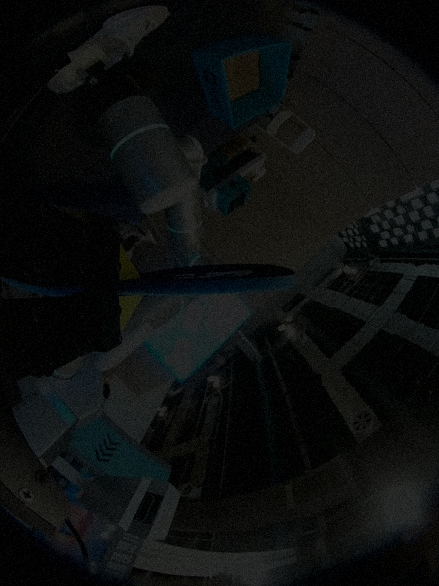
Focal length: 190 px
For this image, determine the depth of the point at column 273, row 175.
Roughly 7.2ft from the viewpoint.

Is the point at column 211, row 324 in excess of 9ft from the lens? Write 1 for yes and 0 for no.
0

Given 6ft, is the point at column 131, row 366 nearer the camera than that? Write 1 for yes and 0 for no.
0

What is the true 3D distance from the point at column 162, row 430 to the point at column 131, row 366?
~27.2ft

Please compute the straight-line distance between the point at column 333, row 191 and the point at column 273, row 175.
approx 2.8ft

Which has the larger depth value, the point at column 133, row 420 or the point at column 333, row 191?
That's the point at column 133, row 420.

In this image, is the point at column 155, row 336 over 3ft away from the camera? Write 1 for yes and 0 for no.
1

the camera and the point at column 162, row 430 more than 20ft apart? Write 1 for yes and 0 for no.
1

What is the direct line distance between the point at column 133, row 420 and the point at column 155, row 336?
Looks like 5.6ft.

